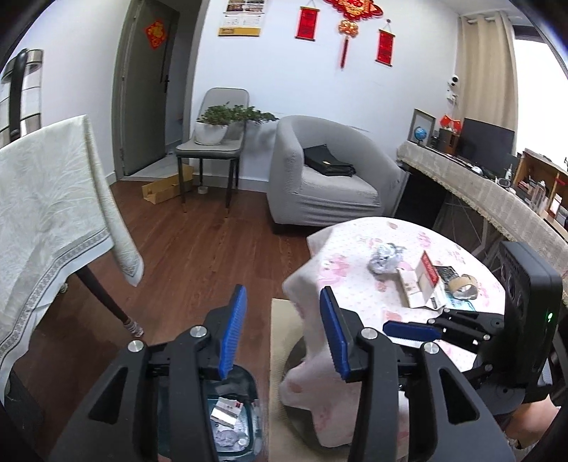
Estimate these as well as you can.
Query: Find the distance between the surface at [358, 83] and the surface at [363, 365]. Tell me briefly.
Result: Roughly 1.79 meters in a straight line.
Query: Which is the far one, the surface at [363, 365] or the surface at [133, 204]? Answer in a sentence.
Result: The surface at [133, 204] is deeper.
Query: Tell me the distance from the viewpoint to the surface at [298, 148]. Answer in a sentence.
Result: The camera is 0.96 meters from the surface at [298, 148].
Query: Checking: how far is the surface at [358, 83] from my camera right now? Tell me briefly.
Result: Roughly 1.29 meters.
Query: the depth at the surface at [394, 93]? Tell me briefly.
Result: 1.30 meters or so.
